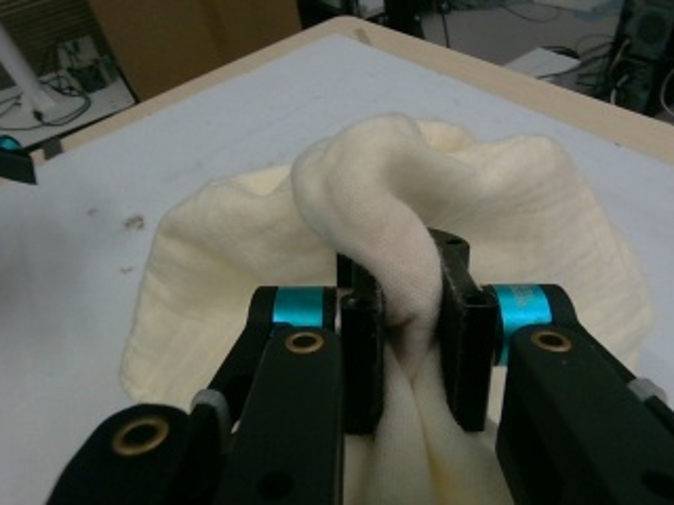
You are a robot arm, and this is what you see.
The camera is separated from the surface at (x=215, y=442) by 6.3 cm.
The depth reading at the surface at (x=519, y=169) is 14.3 cm.
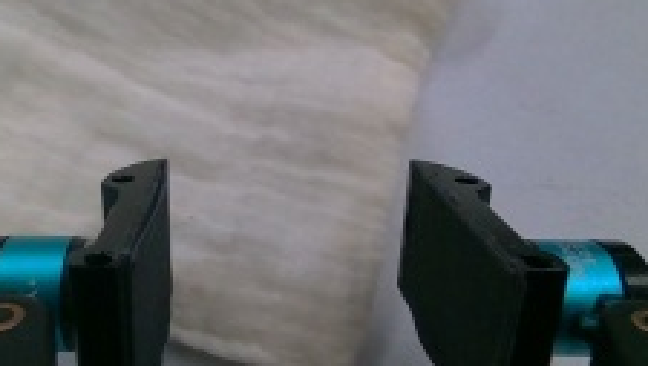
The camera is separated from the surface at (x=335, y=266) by 14.8 cm.
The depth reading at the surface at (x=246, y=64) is 16.4 cm.
